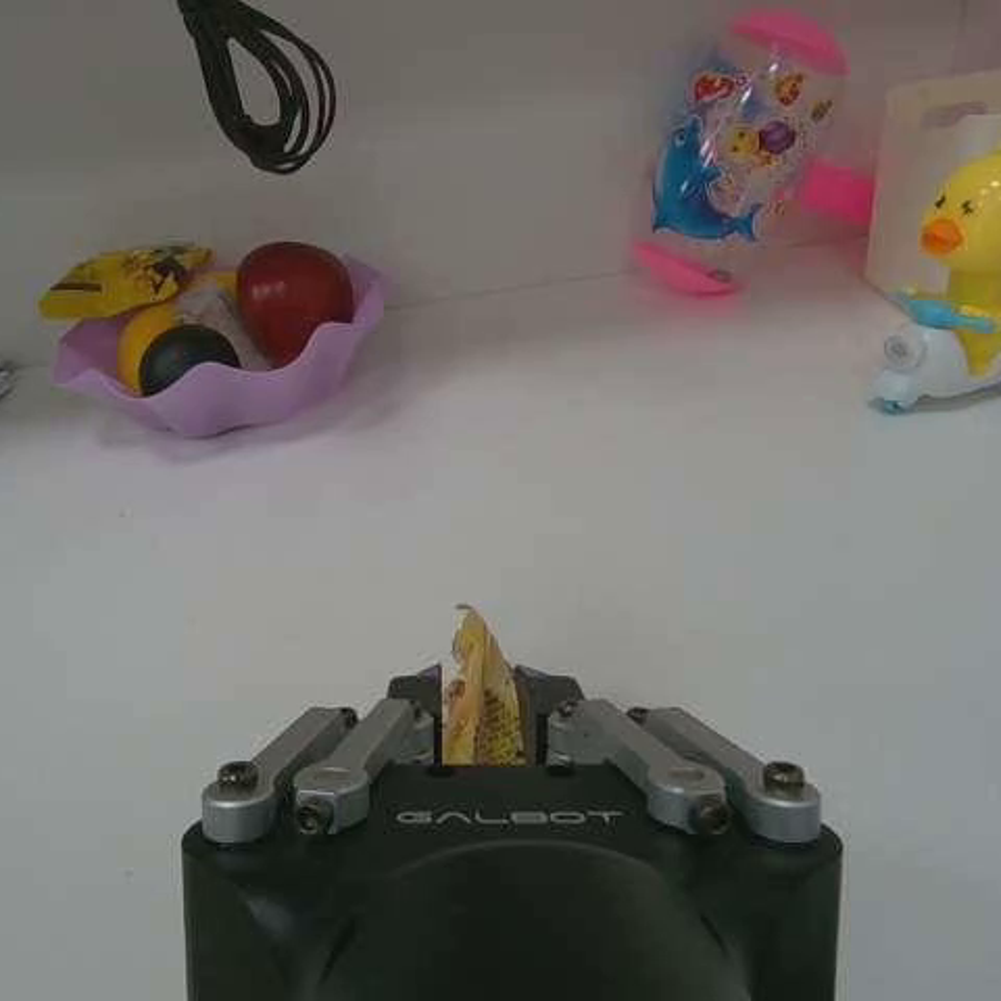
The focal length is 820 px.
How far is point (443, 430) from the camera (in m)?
0.468
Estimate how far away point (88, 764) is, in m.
0.297
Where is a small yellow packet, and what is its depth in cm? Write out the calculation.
Position in the image: (113, 282)
Edges: (44, 295), (194, 270)
Apparent size = sqrt((194 - 44)^2 + (295 - 270)^2) = 152 px
Physical size ≈ 9.5 cm
Distance = focal length * physical size / apparent size = 820 * 9.5 / 152 = 51.2 cm
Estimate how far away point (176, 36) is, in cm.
53.4
